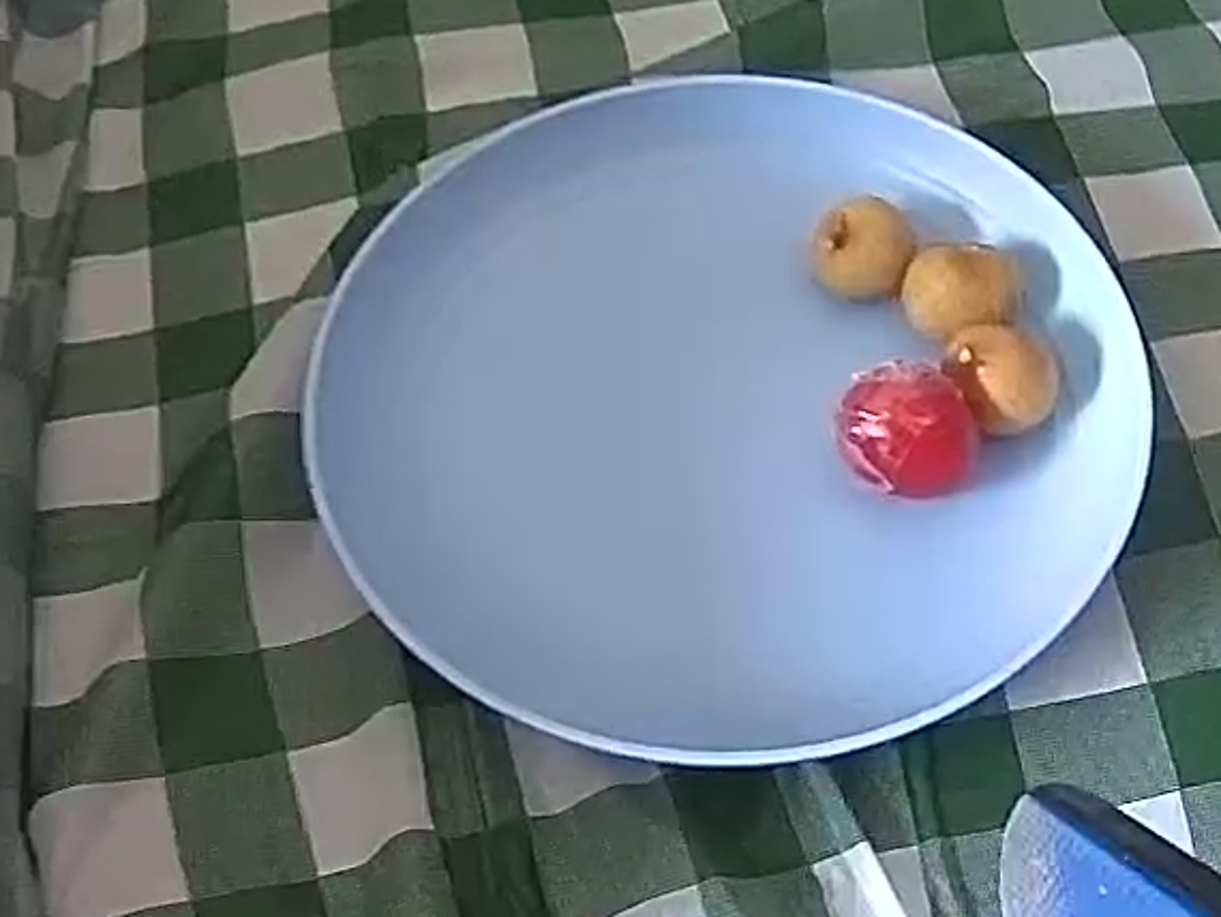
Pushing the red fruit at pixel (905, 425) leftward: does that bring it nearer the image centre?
yes
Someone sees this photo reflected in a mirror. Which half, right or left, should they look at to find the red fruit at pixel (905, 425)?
left
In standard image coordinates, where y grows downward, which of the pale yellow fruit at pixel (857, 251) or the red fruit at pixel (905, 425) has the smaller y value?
the pale yellow fruit
